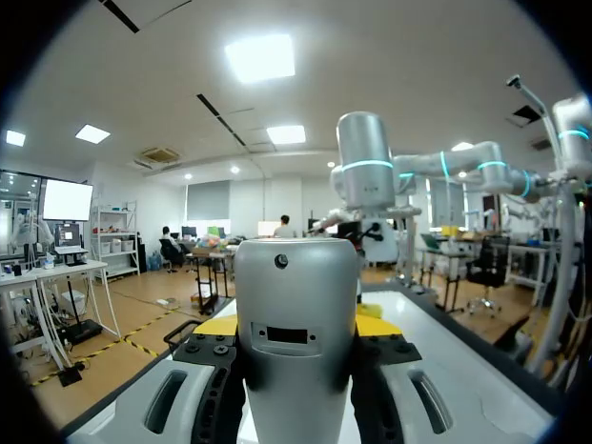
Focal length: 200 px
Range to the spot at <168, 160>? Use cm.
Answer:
375cm.
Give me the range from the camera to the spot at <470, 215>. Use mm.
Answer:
3519mm.
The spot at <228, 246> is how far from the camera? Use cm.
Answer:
263cm.
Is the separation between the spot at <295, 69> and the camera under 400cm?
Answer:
Yes.
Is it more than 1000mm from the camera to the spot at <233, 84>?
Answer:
Yes.
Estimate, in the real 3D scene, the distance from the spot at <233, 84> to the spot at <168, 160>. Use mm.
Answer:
2896mm.
